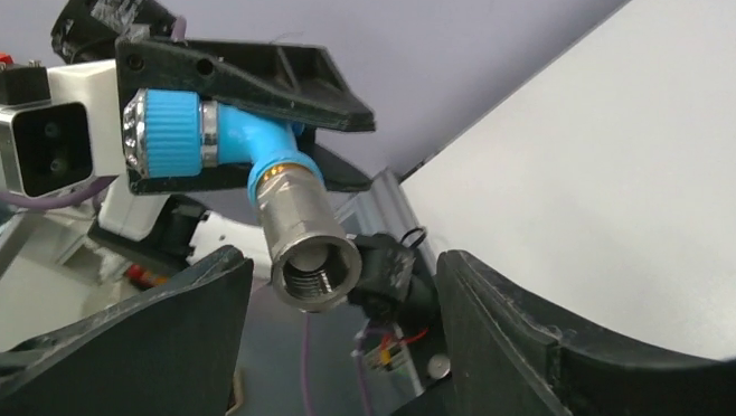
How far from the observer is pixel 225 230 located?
56.7 cm

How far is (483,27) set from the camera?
721 mm

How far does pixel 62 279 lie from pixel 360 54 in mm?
2570

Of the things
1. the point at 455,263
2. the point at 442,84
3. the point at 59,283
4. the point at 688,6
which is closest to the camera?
the point at 455,263

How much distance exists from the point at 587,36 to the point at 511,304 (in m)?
0.73

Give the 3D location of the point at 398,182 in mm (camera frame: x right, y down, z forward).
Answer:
(52, -44, 831)

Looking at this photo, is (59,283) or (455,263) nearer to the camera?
(455,263)

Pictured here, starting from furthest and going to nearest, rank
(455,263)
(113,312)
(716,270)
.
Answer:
1. (716,270)
2. (455,263)
3. (113,312)

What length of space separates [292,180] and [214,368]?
0.06 m

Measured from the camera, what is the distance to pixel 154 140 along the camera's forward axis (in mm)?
193

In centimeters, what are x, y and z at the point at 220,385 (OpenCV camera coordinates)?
(-3.8, 4.6, 12.4)

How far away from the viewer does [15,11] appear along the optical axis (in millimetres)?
574

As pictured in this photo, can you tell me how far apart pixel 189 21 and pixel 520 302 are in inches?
25.61

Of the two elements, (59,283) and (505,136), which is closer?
(505,136)

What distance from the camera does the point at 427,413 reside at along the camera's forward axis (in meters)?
0.56

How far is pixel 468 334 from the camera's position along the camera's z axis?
0.12m

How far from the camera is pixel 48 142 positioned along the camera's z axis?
0.22 metres

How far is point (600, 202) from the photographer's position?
561 mm

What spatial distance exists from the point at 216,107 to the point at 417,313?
442mm

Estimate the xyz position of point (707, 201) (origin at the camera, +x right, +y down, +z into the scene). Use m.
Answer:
(0.338, -0.006, 0.488)

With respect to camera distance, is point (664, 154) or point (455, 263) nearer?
point (455, 263)

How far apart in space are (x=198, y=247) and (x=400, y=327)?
10.68 inches

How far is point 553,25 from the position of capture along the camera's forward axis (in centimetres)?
74.5
